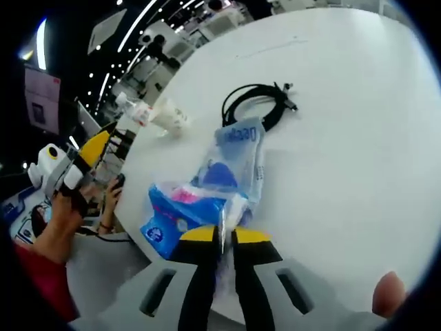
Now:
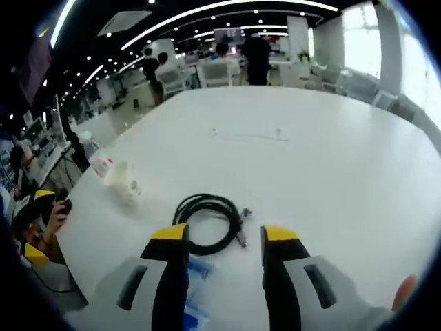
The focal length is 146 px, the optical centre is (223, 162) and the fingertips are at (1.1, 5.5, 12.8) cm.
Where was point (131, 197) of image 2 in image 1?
[178, 124]
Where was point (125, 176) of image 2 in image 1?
[167, 105]
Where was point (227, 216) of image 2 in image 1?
[271, 96]
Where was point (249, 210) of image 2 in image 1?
[290, 84]
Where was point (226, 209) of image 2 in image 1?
[267, 89]
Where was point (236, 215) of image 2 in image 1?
[278, 92]
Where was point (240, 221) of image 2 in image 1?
[284, 94]
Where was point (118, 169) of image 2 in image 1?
[160, 105]
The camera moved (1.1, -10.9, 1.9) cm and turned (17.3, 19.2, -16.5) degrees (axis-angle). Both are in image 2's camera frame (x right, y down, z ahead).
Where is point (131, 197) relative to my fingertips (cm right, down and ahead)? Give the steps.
Same point in image 1: (178, 124)
Lens distortion: too large to triangulate
Estimated depth ≈ 25.5 cm
Right of the camera ≈ -19.2 cm
Down from the camera ≈ 7.3 cm
Offset = (right, down, depth) − fingertips = (-19.2, 7.3, 25.5) − (1.1, 5.5, 12.8) = (-20.3, 1.8, 12.7) cm
Between the fingers? no
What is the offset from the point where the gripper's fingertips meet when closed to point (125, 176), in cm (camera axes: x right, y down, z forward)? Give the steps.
Same point in image 1: (167, 105)
Lens distortion: too large to triangulate
Estimated depth ≈ 23.5 cm
Right of the camera ≈ -18.8 cm
Down from the camera ≈ 2.7 cm
Offset = (right, down, depth) − fingertips = (-18.8, 2.7, 23.5) − (1.1, 5.5, 12.8) = (-19.9, -2.8, 10.7) cm
Between the fingers? no
